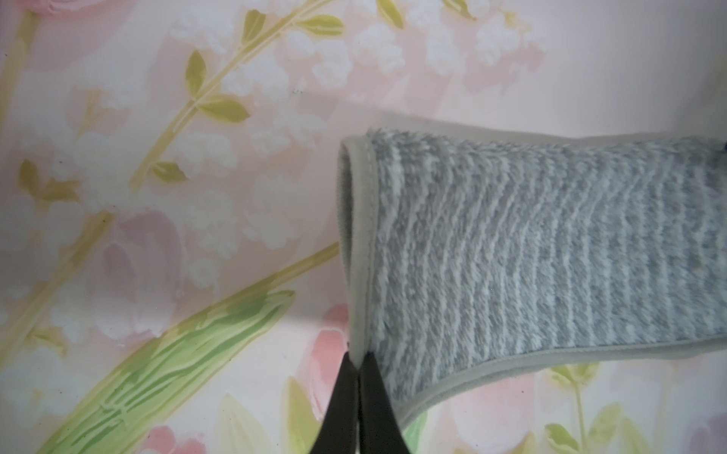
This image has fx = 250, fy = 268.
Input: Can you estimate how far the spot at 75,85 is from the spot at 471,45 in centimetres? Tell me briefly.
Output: Roughly 24.5 centimetres in a straight line.
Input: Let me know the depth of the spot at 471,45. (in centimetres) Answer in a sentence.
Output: It's about 16.1 centimetres away.
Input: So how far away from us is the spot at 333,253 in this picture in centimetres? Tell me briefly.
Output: Depth: 15.6 centimetres.
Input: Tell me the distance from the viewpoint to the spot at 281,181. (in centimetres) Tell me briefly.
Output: Estimated at 15.7 centimetres.
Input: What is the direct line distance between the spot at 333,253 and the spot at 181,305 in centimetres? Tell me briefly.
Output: ~9.6 centimetres
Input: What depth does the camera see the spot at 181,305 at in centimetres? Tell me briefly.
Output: Somewhere near 15.3 centimetres.
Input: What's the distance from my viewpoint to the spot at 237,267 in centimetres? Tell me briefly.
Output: 15.5 centimetres from the camera.
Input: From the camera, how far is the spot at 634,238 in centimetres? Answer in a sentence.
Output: I'd say 14.0 centimetres.
